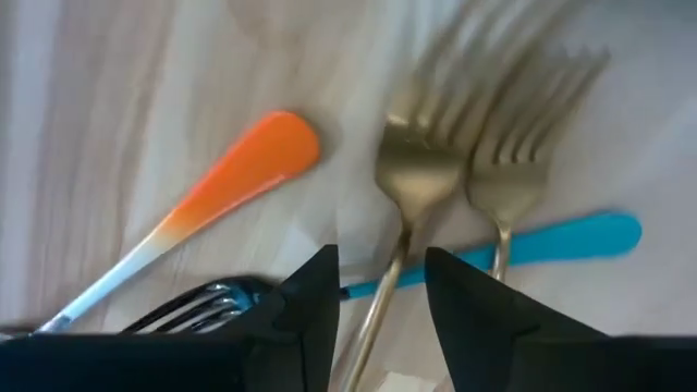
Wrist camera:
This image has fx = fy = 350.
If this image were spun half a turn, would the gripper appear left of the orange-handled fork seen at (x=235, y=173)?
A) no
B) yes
B)
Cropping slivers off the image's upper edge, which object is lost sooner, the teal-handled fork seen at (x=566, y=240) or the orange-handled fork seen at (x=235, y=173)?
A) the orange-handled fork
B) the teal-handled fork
A)
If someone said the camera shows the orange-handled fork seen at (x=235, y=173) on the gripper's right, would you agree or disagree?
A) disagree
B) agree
A)
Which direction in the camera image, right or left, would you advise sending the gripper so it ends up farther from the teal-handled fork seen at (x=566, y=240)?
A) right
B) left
B)
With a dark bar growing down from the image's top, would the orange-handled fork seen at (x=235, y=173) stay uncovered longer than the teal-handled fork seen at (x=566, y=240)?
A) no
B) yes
A)
